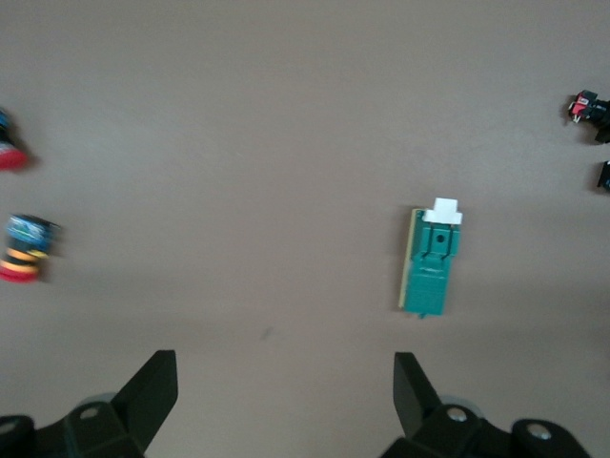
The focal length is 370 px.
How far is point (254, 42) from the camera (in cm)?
43.1
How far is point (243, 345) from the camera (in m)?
0.454
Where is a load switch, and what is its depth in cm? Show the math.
Pixel: (430, 262)
Opposite edges: (422, 317), (439, 198)
Apparent span = sqrt((439 - 422)^2 + (317 - 198)^2) = 120 px
True span: about 13.8 cm
Distance = focal length * true span / apparent span = 370 * 13.8 / 120 = 42.5 cm
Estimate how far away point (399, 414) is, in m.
0.140
